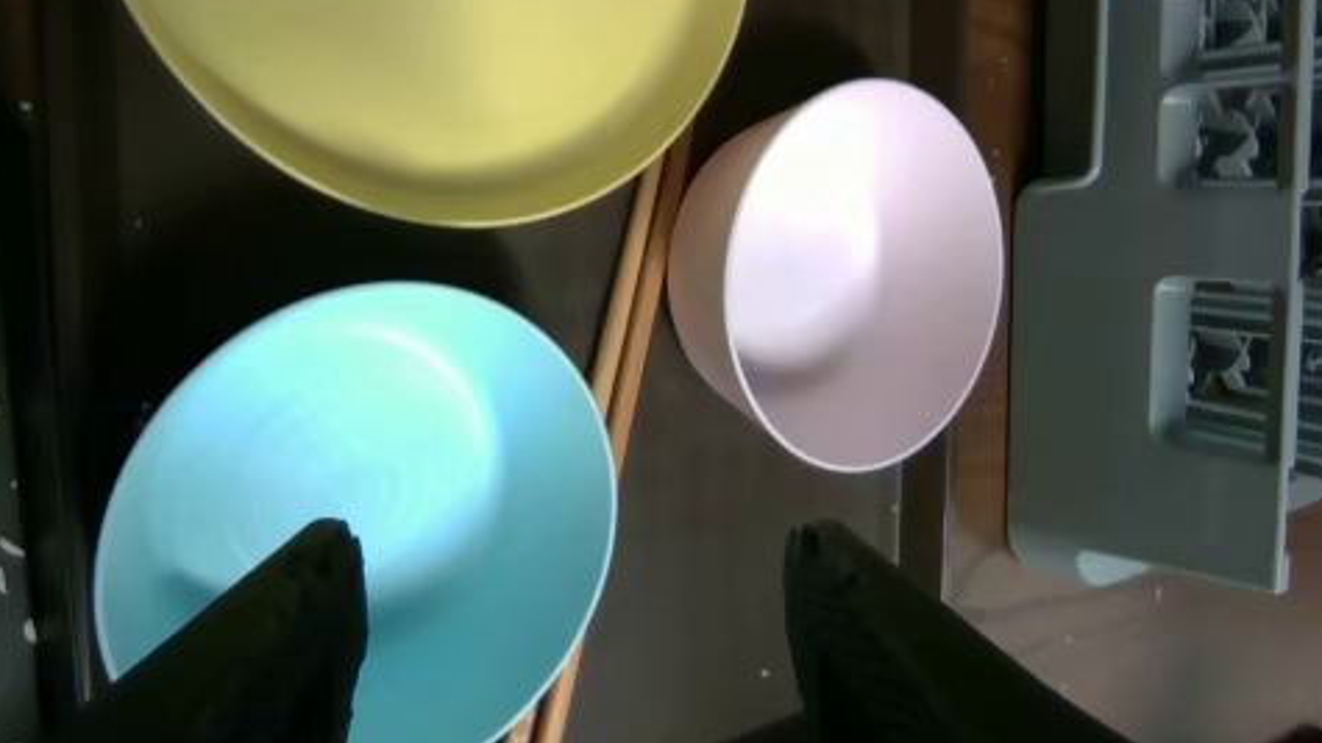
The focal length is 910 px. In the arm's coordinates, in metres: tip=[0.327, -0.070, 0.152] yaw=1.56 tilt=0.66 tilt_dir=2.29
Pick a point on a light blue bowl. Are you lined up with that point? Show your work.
Light blue bowl: pixel (391, 413)
Where the gripper would land if lowered straight down: (258, 360)
Offset right in the image ~ 0.035 m
Offset up in the image ~ -0.018 m
Image right, in the arm's axes = (cos(yaw), sin(yaw)) = (cos(1.56), sin(1.56)) = (0.011, 1.000)
Image up, in the arm's axes = (-sin(yaw), cos(yaw)) = (-1.000, 0.011)
Move = offset right * image right + offset up * image up = 0.035 * (0.011, 1.000) + (-0.018) * (-1.000, 0.011) = (0.018, 0.035) m
Target = tip + move = (0.327, -0.070) + (0.018, 0.035) = (0.345, -0.035) m
Distance to move = sqrt(0.018**2 + 0.035**2) = 0.039 m
Lined up (within 0.02 m)? 0.039 >= 0.02, so no
